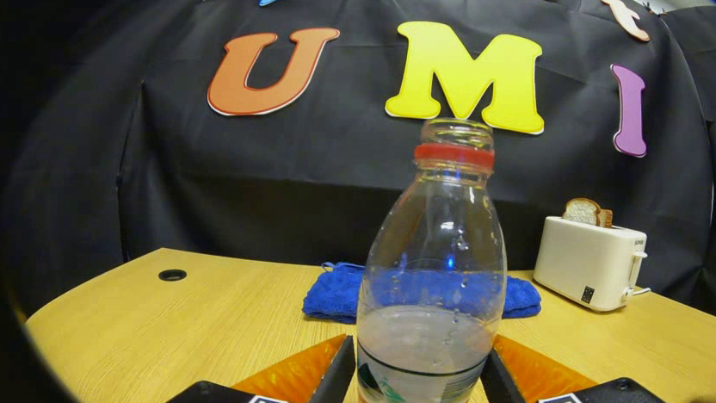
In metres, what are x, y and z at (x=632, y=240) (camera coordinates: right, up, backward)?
(0.409, -0.058, -0.252)

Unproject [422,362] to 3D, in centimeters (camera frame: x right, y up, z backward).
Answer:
(2.1, -7.0, -8.6)

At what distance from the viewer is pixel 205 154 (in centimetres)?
51.4

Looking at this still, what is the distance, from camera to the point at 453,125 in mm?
97

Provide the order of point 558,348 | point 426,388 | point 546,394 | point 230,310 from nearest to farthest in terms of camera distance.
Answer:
point 546,394 < point 426,388 < point 558,348 < point 230,310

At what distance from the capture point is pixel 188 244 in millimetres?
549

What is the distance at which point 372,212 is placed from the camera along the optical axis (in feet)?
1.614

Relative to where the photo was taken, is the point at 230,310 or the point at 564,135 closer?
the point at 230,310

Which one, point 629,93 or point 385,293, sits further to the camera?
point 629,93

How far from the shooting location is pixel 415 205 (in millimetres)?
98

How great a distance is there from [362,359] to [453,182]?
95 millimetres

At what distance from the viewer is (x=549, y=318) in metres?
0.286

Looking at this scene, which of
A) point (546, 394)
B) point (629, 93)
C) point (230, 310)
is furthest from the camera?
point (629, 93)

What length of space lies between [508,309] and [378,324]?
0.300 m

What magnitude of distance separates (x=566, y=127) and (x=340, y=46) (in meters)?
0.537

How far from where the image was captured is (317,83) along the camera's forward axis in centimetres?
51.3

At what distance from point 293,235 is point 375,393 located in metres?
0.439

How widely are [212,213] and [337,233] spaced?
0.283 meters

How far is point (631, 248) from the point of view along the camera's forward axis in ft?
0.827

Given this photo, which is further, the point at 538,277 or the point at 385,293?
the point at 538,277

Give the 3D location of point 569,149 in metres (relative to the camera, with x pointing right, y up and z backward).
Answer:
(0.435, 0.141, -0.441)

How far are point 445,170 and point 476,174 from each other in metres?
0.012

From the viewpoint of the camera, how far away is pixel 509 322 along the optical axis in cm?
29.1
